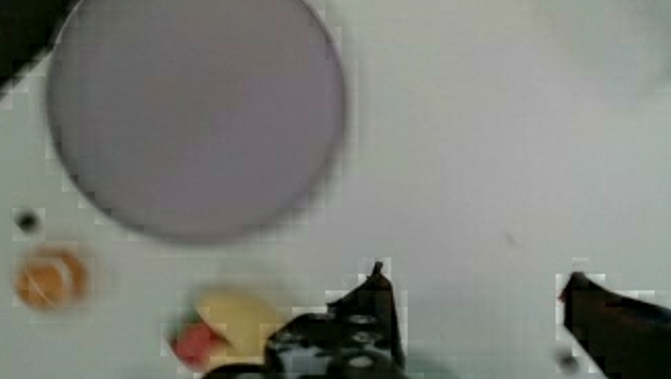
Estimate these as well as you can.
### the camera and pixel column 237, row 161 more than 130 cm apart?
Nope.

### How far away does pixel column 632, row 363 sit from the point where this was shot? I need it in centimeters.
14.2 cm.

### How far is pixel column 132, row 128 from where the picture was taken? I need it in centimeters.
52.8 cm.

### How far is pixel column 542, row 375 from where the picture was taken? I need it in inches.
20.8 in.

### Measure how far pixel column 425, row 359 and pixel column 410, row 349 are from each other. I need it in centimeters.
1.5 cm.

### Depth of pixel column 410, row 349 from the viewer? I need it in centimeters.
53.2 cm.

